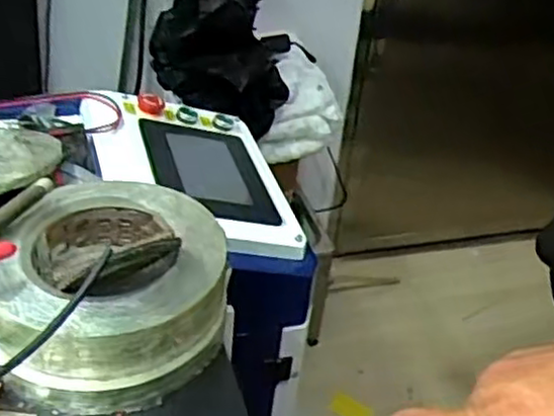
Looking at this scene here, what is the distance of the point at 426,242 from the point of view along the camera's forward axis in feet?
6.373

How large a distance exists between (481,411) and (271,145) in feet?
3.422

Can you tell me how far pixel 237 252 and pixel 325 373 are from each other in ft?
2.622

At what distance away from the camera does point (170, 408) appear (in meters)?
0.547

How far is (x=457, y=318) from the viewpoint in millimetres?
1771

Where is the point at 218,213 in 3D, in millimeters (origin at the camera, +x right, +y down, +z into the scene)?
(-66, 6, 830)

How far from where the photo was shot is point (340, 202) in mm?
1740

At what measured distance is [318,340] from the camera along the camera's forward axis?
5.338 feet

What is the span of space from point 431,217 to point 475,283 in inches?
7.93

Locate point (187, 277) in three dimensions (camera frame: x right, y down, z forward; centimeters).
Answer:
(-6.8, 5.3, 55.5)

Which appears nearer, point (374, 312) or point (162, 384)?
point (162, 384)

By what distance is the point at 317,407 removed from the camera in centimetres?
144.0

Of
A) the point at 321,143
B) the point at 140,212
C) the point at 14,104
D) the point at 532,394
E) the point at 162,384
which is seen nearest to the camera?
the point at 532,394

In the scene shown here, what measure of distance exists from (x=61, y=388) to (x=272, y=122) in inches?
32.26

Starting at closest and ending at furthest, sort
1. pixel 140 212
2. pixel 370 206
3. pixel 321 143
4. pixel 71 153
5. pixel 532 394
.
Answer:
pixel 532 394 → pixel 140 212 → pixel 71 153 → pixel 321 143 → pixel 370 206

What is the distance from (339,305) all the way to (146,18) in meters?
0.782

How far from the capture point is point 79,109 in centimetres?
99.7

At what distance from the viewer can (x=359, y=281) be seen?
1788 mm

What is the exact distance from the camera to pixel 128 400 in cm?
53.5

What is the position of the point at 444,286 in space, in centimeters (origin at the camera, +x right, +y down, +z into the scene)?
(41.9, 19.7, 183.1)

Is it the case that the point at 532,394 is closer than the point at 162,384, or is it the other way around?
the point at 532,394

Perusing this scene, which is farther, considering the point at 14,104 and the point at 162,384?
the point at 14,104

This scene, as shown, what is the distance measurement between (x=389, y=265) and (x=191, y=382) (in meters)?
1.335
